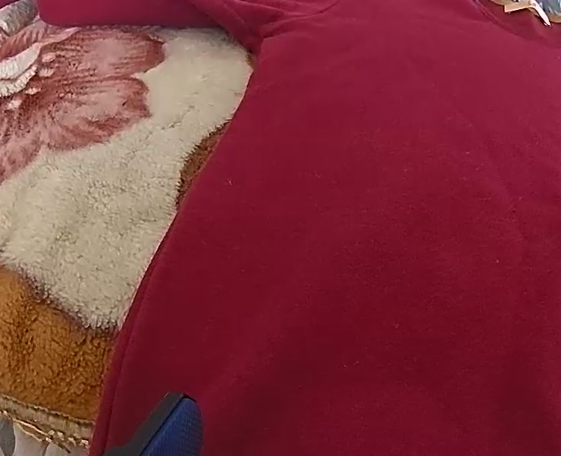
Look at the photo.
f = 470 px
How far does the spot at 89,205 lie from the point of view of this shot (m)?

0.202 m

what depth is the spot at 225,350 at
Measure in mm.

147 mm

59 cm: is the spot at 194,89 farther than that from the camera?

no

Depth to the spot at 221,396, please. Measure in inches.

5.3 in

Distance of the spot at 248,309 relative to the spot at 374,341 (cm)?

4.4 cm

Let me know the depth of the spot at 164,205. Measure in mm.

202 mm

